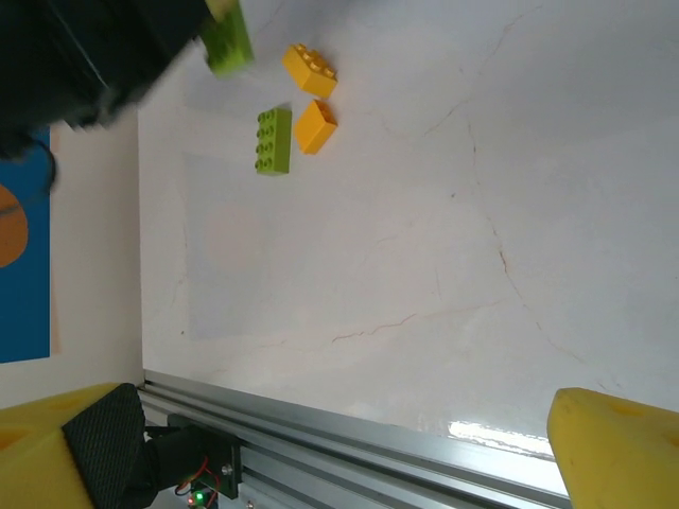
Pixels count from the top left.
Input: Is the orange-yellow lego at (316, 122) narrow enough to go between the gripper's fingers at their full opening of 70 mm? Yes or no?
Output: yes
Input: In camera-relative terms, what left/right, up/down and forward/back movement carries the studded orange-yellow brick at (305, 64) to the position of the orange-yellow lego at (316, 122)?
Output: right: 10 mm, down: 48 mm, forward: 11 mm
